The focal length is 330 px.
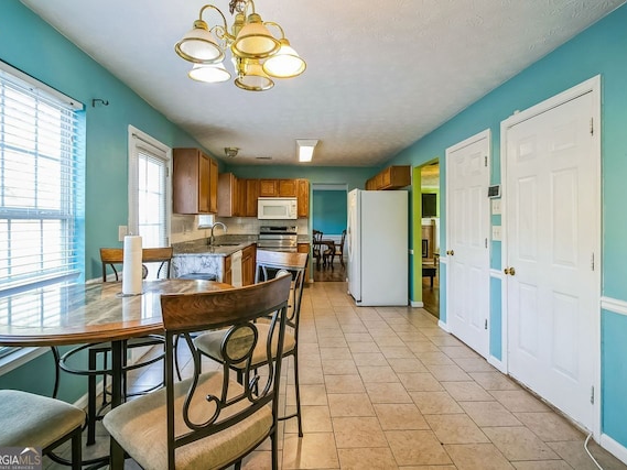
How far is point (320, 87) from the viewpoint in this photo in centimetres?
278

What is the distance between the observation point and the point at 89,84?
7.58ft

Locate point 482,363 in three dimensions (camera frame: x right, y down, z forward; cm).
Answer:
(146, 111, 279)

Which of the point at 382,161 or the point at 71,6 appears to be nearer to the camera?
the point at 71,6

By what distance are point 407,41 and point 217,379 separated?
217 cm

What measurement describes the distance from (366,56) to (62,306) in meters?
2.24

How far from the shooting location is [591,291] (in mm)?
1815

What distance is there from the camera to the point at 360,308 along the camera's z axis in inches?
184

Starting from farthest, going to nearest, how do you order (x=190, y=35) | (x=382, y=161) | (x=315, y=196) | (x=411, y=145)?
(x=315, y=196) → (x=382, y=161) → (x=411, y=145) → (x=190, y=35)

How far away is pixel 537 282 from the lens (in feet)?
7.35

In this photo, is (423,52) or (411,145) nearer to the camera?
(423,52)

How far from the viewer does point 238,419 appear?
107cm

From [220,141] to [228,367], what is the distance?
4.22 meters

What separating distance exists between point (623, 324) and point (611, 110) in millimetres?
1120

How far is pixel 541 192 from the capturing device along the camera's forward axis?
85.9 inches

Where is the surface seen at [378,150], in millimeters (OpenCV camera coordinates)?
(1032, -1339, 5160)

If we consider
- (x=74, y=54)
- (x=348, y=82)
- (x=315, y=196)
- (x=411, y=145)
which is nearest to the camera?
(x=74, y=54)

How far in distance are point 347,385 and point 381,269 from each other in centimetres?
254

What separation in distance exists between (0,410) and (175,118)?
317 centimetres

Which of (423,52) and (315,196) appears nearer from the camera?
(423,52)

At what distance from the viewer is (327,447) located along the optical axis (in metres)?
1.76

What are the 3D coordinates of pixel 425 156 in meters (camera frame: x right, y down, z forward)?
(1.47, -1.02, 4.24)

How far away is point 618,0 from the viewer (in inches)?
62.9
